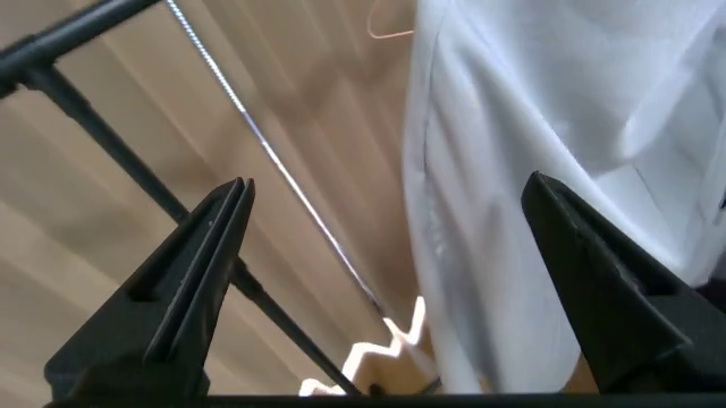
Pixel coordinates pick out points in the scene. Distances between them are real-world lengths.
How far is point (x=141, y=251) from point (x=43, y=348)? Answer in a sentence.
The distance separating point (x=141, y=251) and point (x=43, y=348) is roughly 0.255m.
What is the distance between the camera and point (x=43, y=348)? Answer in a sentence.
Measured from the camera, point (x=43, y=348) is 0.674m away.
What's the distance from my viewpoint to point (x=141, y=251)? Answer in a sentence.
In camera coordinates, point (x=141, y=251) has a depth of 0.680m.
